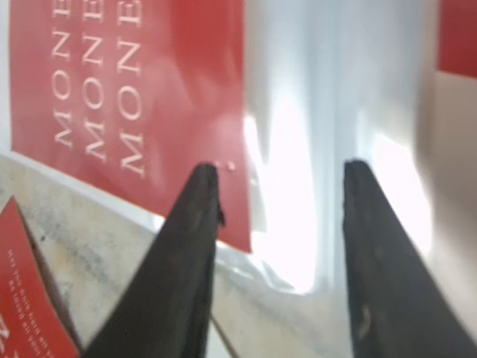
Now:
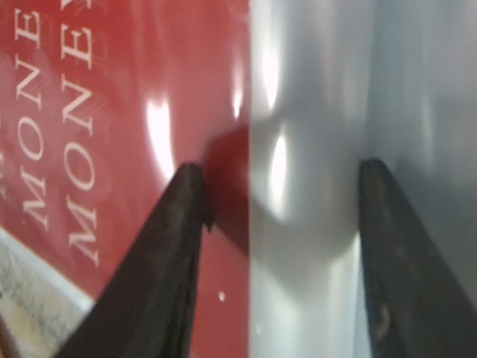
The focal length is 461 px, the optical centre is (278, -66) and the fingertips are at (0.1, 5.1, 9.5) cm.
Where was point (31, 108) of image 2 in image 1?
[94, 69]
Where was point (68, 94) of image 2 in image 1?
[122, 50]
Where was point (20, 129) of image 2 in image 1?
[85, 88]
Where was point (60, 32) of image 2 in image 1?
[117, 7]
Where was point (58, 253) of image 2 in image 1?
[112, 180]
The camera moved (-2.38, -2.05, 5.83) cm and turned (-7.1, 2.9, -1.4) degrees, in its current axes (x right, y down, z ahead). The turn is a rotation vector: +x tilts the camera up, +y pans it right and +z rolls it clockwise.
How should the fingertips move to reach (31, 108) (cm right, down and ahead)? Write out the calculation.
Same point in image 1: (94, 69)
Lens distortion: small
Corrected for the turn = (94, 69) rotated by (7.1, -2.9, 1.4) degrees = (69, 6)
Disparity in y = 6 − 108 = -102 px
Pixels from centre = 6 − (-66) = 72 px
Depth = (focal length × move down − pixels from centre × move ahead) / disparity = (461 × (-2.05) − 72 × 5.83) / (-102) = (-945.05 − 419.76) / (-102) = -1364.81 / (-102) = 13.4 cm
Right of the camera ≈ -7.2 cm
Down from the camera ≈ 4.7 cm
Offset = (right, down, depth) − fingertips = (-7.2, 4.7, 13.4) − (0.1, 5.1, 9.5) = (-7.3, -0.4, 3.9) cm
Between the fingers? no
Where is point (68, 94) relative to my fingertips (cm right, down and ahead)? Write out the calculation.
Same point in image 1: (122, 50)
Lens distortion: small
Corrected for the turn = (122, 50) rotated by (7.1, -2.9, 1.4) degrees = (97, -12)
Disparity in y = -12 − 94 = -106 px
Pixels from centre = -12 − (-66) = 54 px
Depth = (focal length × move down − pixels from centre × move ahead) / disparity = (461 × (-2.05) − 54 × 5.83) / (-106) = (-945.05 − 314.82) / (-106) = -1259.87 / (-106) = 11.9 cm
Right of the camera ≈ -5.4 cm
Down from the camera ≈ 3.9 cm
Offset = (right, down, depth) − fingertips = (-5.4, 3.9, 11.9) − (0.1, 5.1, 9.5) = (-5.5, -1.2, 2.4) cm
Between the fingers? no
